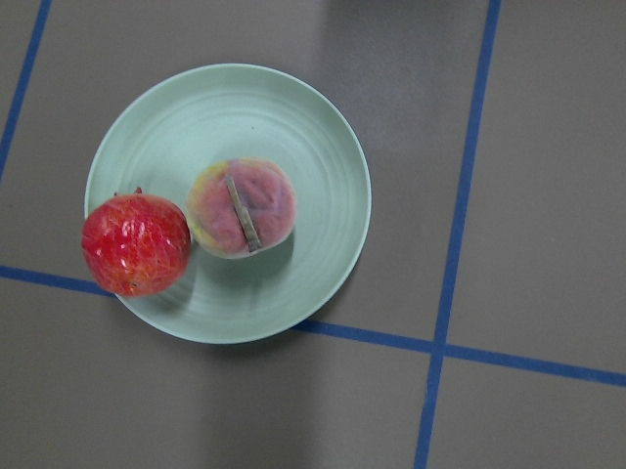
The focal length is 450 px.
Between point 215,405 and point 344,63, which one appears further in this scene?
point 344,63

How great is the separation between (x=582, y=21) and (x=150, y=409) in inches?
19.56

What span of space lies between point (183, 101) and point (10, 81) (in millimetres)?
168

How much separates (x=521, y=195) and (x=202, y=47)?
0.306 metres

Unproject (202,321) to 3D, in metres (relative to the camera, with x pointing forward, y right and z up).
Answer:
(0.359, -0.088, -0.071)

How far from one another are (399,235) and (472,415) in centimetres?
15.6

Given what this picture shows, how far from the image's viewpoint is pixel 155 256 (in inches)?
12.33

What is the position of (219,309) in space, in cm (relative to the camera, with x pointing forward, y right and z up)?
(36.6, -7.6, -6.2)

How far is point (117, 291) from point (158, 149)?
0.418ft

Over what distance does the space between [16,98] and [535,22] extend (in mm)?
466

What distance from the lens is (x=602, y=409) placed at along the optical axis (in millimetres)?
358

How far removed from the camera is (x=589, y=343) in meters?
0.364

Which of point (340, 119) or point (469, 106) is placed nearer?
point (340, 119)

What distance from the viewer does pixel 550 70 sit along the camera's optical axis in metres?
0.389

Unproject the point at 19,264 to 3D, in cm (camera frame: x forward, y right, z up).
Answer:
(38.7, -25.3, -2.7)

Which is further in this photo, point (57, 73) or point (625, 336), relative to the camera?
point (57, 73)

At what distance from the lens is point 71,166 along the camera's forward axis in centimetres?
39.4

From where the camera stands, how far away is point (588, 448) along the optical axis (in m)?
0.356

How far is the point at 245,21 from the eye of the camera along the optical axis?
1.326 ft

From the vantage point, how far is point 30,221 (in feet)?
1.280

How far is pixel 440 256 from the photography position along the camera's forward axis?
375 millimetres
